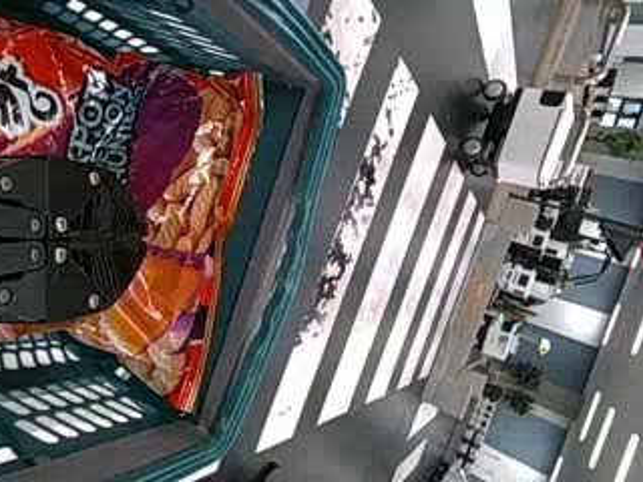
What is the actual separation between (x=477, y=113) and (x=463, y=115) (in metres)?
0.455

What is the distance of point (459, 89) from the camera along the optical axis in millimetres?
3337

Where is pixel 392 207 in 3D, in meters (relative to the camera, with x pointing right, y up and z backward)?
(0.460, 0.219, -2.919)

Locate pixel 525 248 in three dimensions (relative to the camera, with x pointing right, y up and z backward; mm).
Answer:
(3690, -127, -8273)

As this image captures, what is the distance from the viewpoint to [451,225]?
14.438ft

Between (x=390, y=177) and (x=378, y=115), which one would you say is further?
(x=390, y=177)

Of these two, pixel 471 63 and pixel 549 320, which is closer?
pixel 471 63

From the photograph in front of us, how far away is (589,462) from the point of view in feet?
28.473

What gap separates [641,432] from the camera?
661.3 cm

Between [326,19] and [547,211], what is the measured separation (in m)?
7.596

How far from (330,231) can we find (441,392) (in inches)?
181.62

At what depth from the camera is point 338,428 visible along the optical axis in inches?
133.33

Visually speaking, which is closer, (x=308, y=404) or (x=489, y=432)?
(x=308, y=404)

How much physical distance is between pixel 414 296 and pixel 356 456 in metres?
1.599

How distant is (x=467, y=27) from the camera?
2917mm

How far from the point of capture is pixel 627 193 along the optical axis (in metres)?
12.341

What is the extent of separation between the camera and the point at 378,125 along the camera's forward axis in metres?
2.373
